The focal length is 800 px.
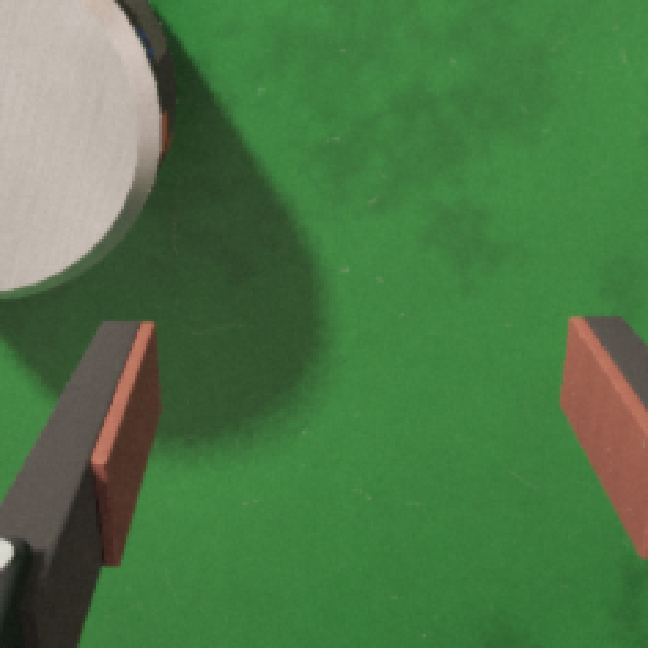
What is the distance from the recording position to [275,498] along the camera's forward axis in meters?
0.25

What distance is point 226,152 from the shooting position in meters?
0.20

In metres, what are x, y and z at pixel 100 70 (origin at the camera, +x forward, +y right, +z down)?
(0.151, -0.045, -0.051)

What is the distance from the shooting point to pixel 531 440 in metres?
0.25

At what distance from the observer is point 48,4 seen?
144 millimetres

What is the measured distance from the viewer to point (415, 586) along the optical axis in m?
0.28

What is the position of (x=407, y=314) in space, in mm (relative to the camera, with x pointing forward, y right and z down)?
(224, 23, -4)

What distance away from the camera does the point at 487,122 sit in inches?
7.73

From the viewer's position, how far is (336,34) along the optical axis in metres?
0.18

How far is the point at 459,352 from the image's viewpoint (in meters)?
0.23

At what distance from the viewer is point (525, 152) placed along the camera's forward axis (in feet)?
0.66
